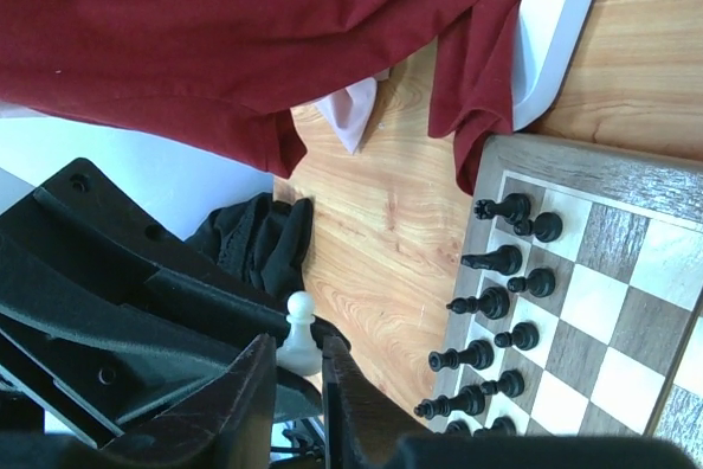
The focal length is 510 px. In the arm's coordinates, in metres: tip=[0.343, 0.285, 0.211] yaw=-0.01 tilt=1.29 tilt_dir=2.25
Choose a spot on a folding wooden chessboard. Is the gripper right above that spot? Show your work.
Folding wooden chessboard: at (677, 355)
Where the gripper would land: (656, 323)
Error right in the image: about 0.008 m
Error up in the image: about -0.013 m
Image right, in the arm's axes = (cos(yaw), sin(yaw)) = (cos(-0.01), sin(-0.01)) = (1.000, -0.010)
Image up, in the arm's axes = (-sin(yaw), cos(yaw)) = (0.010, 1.000)
Move = error right * image right + error up * image up = 0.008 * (1.000, -0.010) + (-0.013) * (0.010, 1.000) = (0.008, -0.013) m
New position = tip + move = (0.343, 0.285) + (0.008, -0.013) = (0.351, 0.272) m
Length of the move = sqrt(0.008^2 + (-0.013)^2) = 0.015 m
Lined up (within 0.02 m)? 0.015 < 0.02, so yes
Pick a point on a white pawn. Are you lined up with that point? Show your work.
White pawn: at (297, 355)
Where the gripper would land: (656, 323)
Error right in the image: about -0.003 m
Error up in the image: about -0.003 m
Image right, in the arm's axes = (cos(yaw), sin(yaw)) = (cos(-0.01), sin(-0.01)) = (1.000, -0.010)
Image up, in the arm's axes = (-sin(yaw), cos(yaw)) = (0.010, 1.000)
Move = error right * image right + error up * image up = -0.003 * (1.000, -0.010) + (-0.003) * (0.010, 1.000) = (-0.003, -0.003) m
New position = tip + move = (0.343, 0.285) + (-0.003, -0.003) = (0.340, 0.282) m
Length of the move = sqrt((-0.003)^2 + (-0.003)^2) = 0.004 m
Lined up (within 0.02 m)? 0.004 < 0.02, so yes
